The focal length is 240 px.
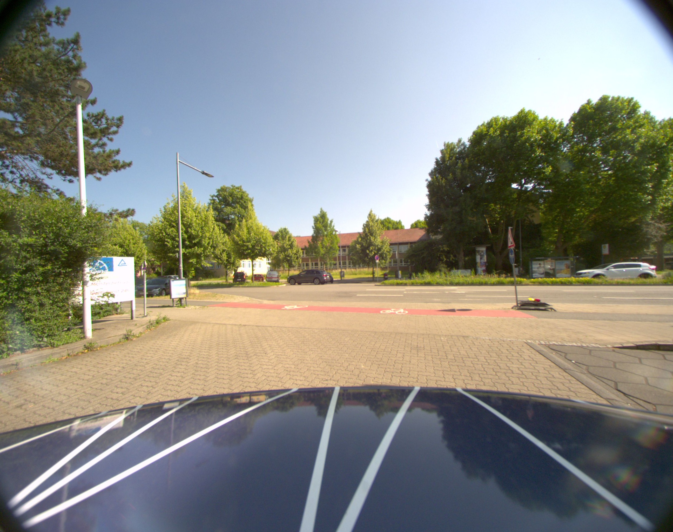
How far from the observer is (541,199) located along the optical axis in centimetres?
3091

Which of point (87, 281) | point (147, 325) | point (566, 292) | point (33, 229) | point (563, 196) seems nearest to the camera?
point (33, 229)

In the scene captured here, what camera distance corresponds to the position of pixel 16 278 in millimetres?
4090

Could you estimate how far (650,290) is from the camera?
45.5 ft

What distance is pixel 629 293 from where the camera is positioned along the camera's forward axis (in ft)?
43.7

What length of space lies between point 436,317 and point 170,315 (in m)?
10.4

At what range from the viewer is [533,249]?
3138 centimetres

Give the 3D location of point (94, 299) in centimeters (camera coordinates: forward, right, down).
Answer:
(574, -590, 76)

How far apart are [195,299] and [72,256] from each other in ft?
40.7

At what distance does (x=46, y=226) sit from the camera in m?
4.31

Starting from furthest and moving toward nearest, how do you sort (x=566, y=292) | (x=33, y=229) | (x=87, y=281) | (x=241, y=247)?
1. (x=241, y=247)
2. (x=566, y=292)
3. (x=87, y=281)
4. (x=33, y=229)

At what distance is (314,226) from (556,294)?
43.4 m

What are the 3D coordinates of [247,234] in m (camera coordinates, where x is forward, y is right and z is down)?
(24.73, -9.51, -3.57)

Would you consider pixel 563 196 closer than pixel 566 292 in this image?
No

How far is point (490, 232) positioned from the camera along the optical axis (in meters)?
36.3

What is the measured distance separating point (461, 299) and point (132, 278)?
14395 millimetres

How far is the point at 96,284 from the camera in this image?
567 centimetres

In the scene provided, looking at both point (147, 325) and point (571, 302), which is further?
point (571, 302)

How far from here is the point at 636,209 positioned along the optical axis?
26.0 m

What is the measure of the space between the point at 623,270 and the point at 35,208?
103 ft

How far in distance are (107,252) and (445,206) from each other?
129ft

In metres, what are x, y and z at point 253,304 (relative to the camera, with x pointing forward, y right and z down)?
(13.25, -4.71, 2.01)

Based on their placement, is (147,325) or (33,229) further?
(147,325)
